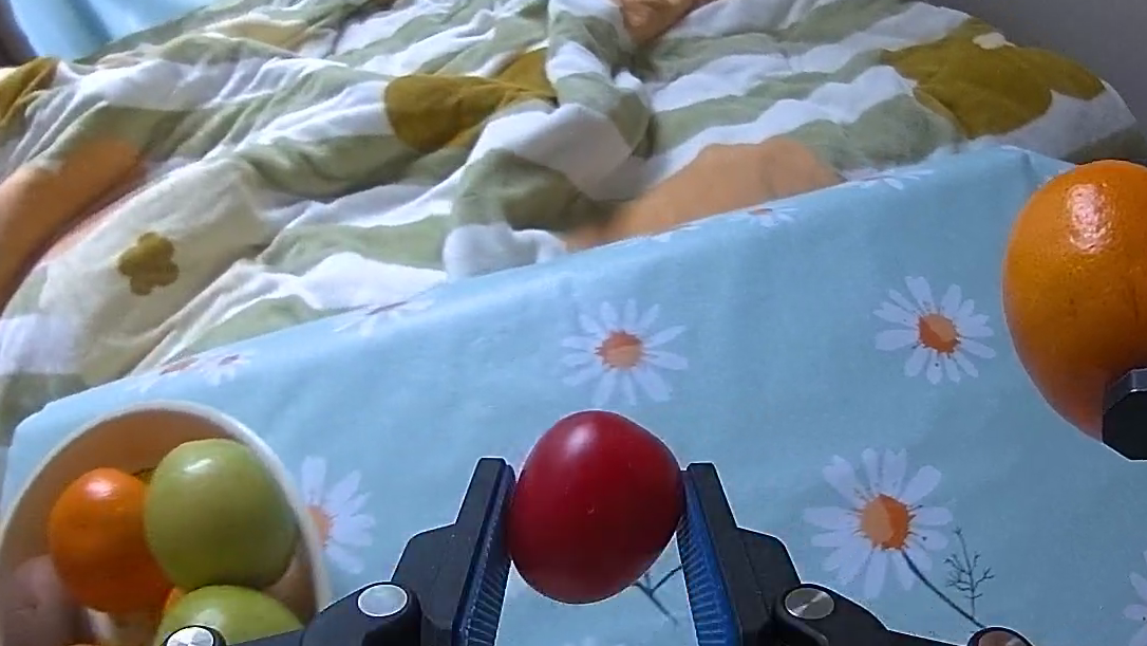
Question: Would it be incorrect to say the orange at pixel <94, 533> sits farther from the lens than the red fruit at pixel <599, 495>?
(A) yes (B) no
Answer: B

Question: Sorting detections by x descending, would the bowl at pixel <135, 437> come after or before an object sitting exactly at the image centre?
(A) before (B) after
Answer: B

Question: When the orange at pixel <94, 533> and the red fruit at pixel <599, 495> are slid together sideways, which edge of the red fruit at pixel <599, 495> makes contact, left or right?
(A) left (B) right
Answer: A

